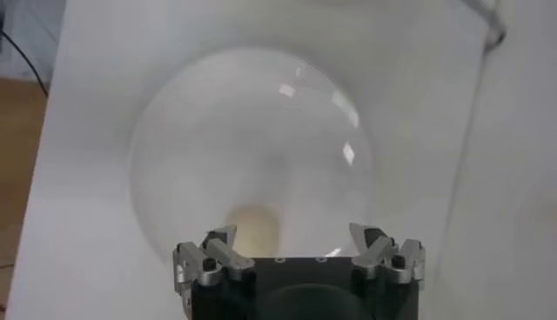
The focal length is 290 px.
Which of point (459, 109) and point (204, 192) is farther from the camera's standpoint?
point (459, 109)

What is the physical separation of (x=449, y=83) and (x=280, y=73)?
28.9 centimetres

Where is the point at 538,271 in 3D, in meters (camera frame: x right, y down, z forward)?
(0.315, 0.133, 0.352)

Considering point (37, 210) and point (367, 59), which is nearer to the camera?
point (37, 210)

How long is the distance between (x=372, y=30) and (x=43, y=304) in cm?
54.9

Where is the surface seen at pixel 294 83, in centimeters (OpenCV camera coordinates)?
(1.7, -10.6, 37.9)

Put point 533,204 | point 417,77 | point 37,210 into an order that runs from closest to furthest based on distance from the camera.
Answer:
1. point 37,210
2. point 533,204
3. point 417,77

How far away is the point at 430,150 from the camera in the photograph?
0.465 metres

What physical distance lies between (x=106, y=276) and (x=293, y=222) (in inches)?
9.50

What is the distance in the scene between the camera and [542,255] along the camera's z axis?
1.153 ft

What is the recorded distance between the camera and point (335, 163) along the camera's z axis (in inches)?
16.13

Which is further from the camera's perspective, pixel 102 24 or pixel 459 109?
pixel 459 109

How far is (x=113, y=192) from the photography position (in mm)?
340

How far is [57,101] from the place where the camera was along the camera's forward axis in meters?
0.319

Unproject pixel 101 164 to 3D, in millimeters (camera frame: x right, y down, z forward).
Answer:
(-211, 2, 335)

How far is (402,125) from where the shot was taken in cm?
44.7

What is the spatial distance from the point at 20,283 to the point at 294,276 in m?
0.352

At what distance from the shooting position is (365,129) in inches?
16.85

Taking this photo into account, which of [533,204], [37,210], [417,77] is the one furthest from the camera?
[417,77]

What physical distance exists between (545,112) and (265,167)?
378 mm

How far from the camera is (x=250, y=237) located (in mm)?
387

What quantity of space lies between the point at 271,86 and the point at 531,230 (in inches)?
15.04

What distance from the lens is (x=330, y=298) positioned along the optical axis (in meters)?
0.132
